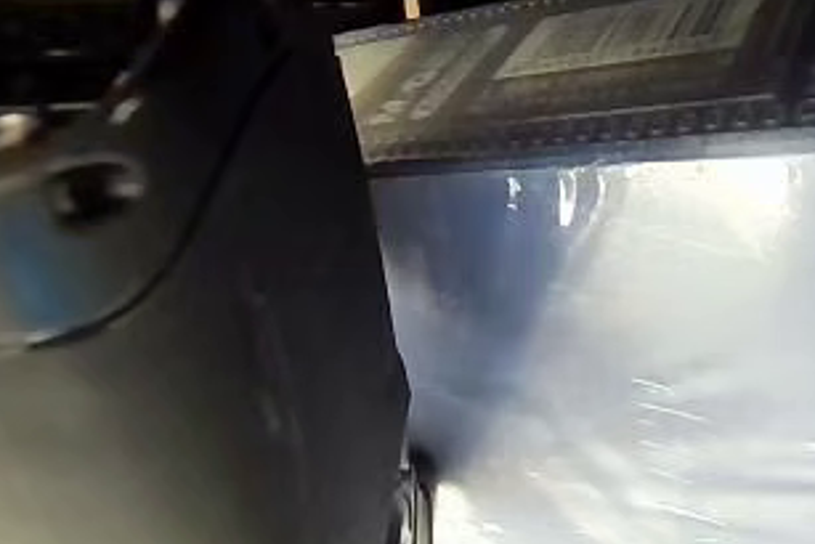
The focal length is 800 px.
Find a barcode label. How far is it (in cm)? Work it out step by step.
Location: (702, 22)
Edge pixels: (512, 52), (756, 13)
Span in the image = sqrt((756 - 512)**2 + (52 - 13)**2) = 247 px
Real span ~ 2.8 cm
Distance = focal length * real span / span in the image = 800 * 2.8 / 247 = 9.1 cm
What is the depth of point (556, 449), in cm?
9.5
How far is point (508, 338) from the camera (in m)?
0.091
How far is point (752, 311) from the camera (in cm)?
7.5
